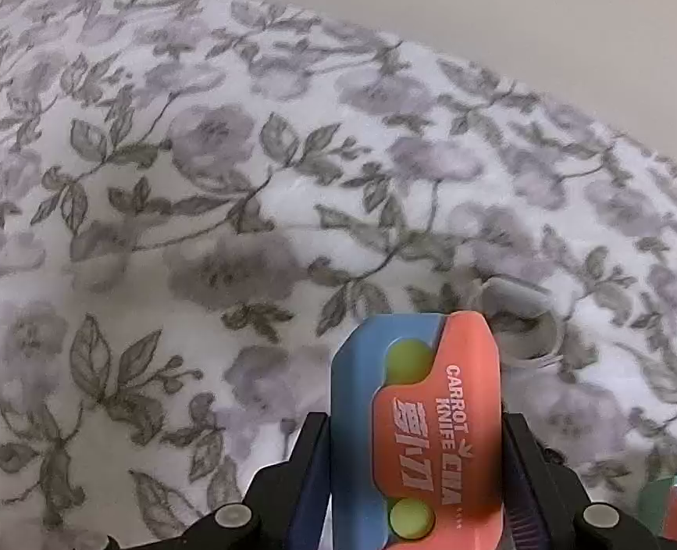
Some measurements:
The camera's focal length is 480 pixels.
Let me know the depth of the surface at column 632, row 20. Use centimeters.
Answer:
about 31.8cm
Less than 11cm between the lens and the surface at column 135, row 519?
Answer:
no
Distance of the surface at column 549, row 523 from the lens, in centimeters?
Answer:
about 6.9cm
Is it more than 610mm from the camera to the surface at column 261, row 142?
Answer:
no
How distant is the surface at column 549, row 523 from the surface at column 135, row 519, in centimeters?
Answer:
about 20.2cm
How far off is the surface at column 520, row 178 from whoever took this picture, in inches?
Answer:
about 13.1in
